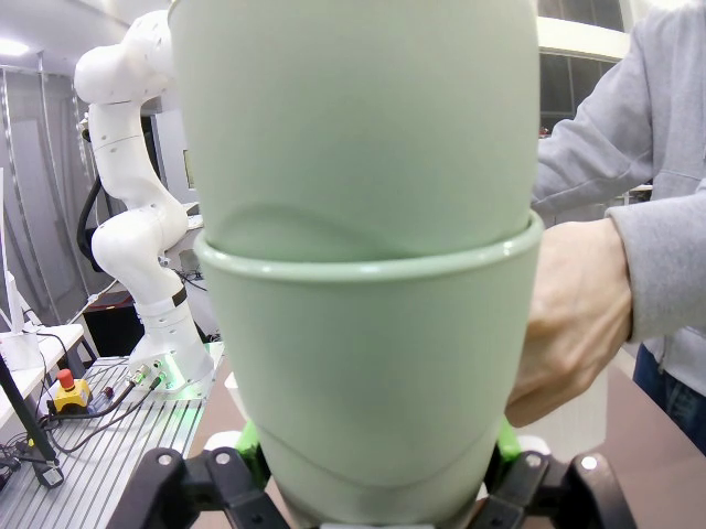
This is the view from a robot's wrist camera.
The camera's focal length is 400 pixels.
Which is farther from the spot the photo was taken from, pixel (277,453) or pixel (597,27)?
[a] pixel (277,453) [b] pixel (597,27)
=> b
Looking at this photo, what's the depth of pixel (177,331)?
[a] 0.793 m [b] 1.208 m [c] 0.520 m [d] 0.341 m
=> a
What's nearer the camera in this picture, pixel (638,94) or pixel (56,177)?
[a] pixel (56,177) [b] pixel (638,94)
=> b
